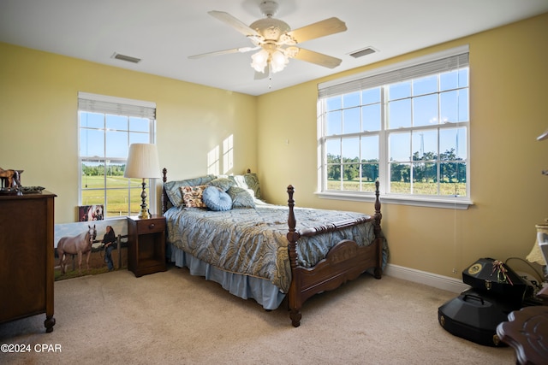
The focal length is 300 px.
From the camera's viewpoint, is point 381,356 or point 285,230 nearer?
point 381,356

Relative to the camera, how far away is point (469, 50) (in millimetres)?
2873

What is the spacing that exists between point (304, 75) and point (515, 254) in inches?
118

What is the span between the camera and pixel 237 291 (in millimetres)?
2699

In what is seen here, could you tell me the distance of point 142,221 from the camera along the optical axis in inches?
136

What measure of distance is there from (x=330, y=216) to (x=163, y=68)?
270 cm

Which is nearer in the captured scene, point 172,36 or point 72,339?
point 72,339

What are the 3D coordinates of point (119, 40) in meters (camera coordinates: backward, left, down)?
(-2.95, 1.51, -1.39)

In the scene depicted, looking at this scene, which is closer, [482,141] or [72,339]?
[72,339]

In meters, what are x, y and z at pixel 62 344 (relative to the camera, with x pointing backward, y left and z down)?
(-2.07, 1.45, 1.11)

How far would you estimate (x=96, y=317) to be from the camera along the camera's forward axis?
2.46m

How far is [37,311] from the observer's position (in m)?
2.17

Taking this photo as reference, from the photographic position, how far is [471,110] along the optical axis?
9.48 feet

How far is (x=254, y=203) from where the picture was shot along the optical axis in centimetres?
419

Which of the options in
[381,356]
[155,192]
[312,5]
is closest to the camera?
[381,356]

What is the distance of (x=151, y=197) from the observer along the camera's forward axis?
4043mm

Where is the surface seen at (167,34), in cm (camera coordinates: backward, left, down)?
(-282, 99, -138)

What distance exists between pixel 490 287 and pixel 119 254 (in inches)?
150

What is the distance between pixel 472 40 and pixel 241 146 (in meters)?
3.26

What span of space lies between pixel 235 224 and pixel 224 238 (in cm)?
17

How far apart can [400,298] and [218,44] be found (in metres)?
3.03

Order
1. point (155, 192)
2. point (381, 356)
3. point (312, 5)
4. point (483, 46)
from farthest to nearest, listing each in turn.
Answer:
1. point (155, 192)
2. point (483, 46)
3. point (312, 5)
4. point (381, 356)

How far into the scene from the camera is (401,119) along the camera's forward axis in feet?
11.3
